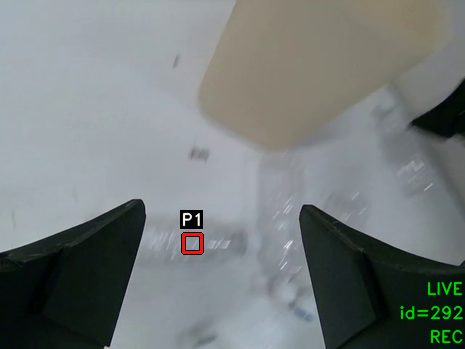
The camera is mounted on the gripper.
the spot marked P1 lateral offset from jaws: Left: 0.05 m
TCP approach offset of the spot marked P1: 0.09 m
